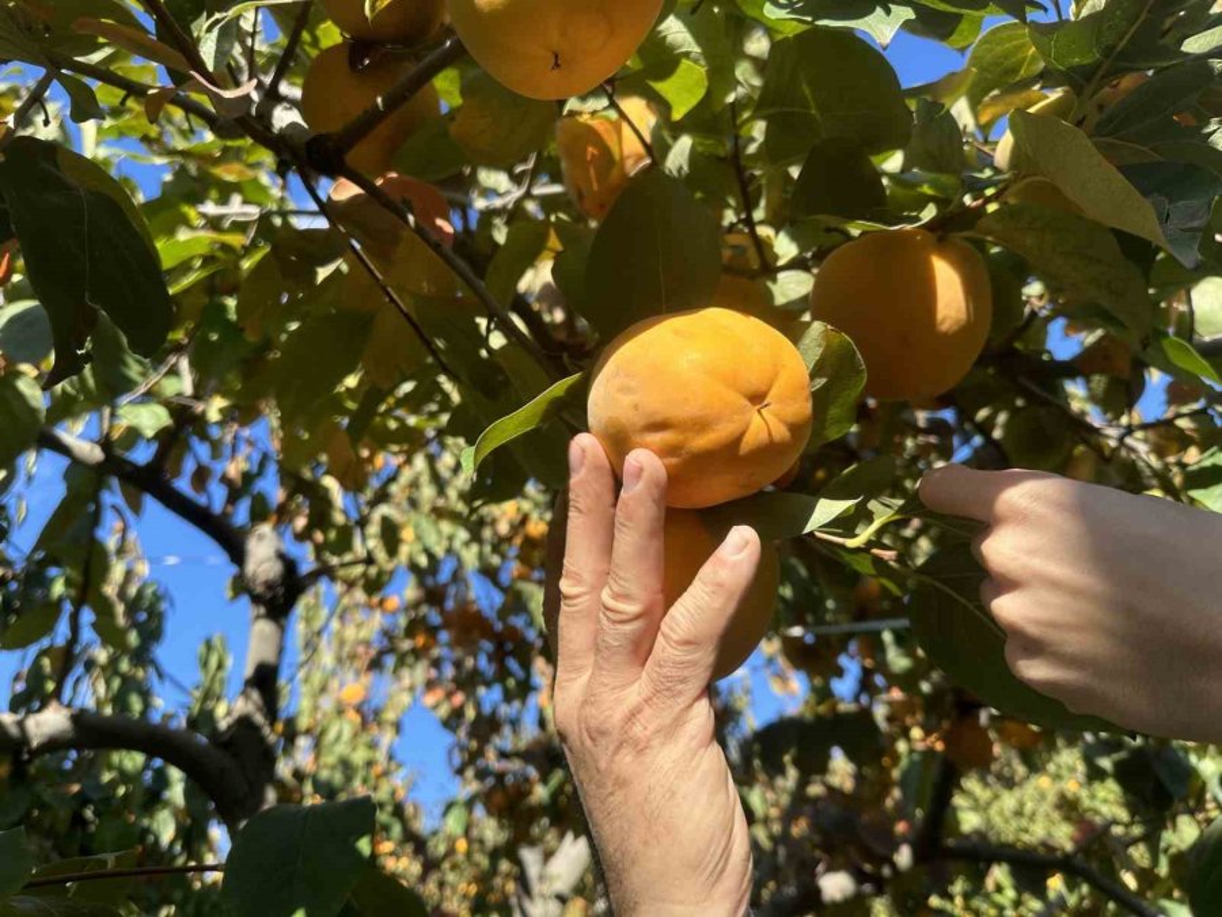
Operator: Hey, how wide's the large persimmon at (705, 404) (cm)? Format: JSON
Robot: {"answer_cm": 8.2}
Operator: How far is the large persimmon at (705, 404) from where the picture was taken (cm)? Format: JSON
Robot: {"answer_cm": 61.1}
